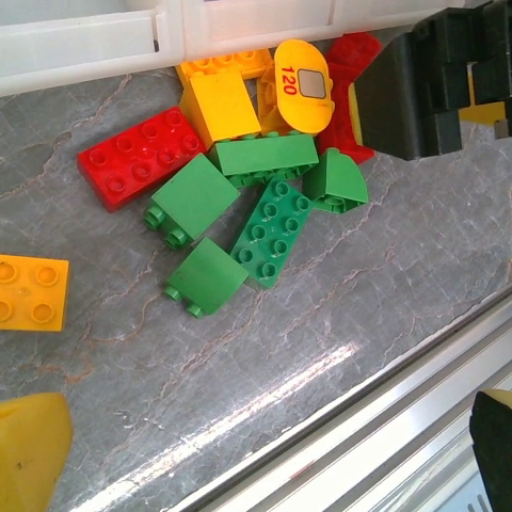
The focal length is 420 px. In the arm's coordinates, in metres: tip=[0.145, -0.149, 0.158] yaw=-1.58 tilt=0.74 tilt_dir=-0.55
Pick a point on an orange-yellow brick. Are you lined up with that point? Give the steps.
Orange-yellow brick: pixel (26, 288)
Going straight down, the gripper lands at: (153, 364)
Offset right in the picture: about -0.060 m
Offset up in the picture: about 0.037 m
Picture right, in the arm's axes = (cos(yaw), sin(yaw)) = (cos(-1.58), sin(-1.58)) = (-0.009, -1.000)
Picture up, in the arm's axes = (-sin(yaw), cos(yaw)) = (1.000, -0.009)
Move = offset right * picture right + offset up * picture up = -0.060 * (-0.009, -1.000) + 0.037 * (1.000, -0.009) = (0.038, 0.060) m
Target = tip + move = (0.145, -0.149) + (0.038, 0.060) = (0.183, -0.089) m
Length of the move = sqrt(0.038^2 + 0.060^2) = 0.071 m
Lined up (within 0.02 m)? 0.071 >= 0.02, so no
